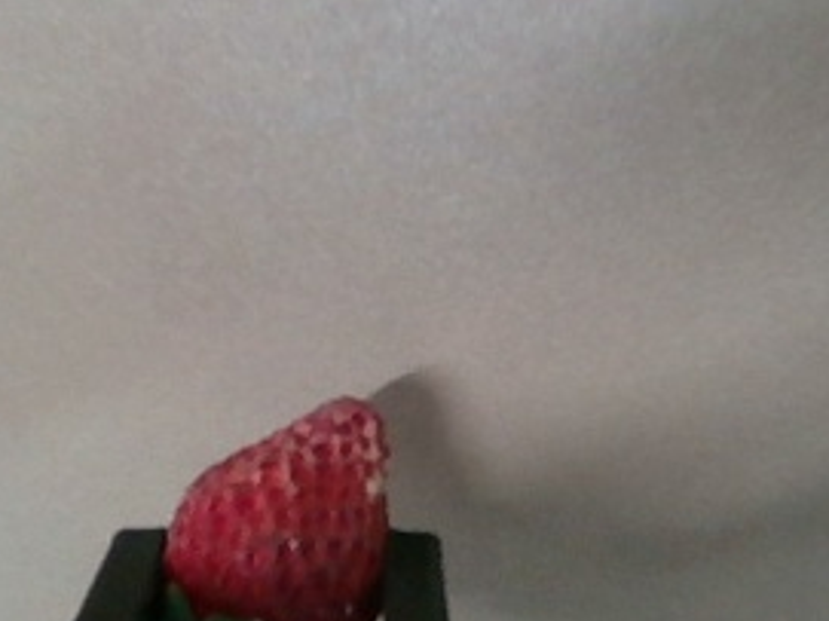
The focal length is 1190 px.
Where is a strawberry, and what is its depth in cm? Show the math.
Pixel: (273, 558)
Edges: (166, 544), (383, 544)
Span in pixels = 383 - 166 = 217 px
Real span ~ 2.7 cm
Distance = focal length * real span / span in pixels = 1190 * 2.7 / 217 = 14.8 cm
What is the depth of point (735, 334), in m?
0.15
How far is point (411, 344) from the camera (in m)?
0.17
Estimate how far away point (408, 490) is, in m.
0.18
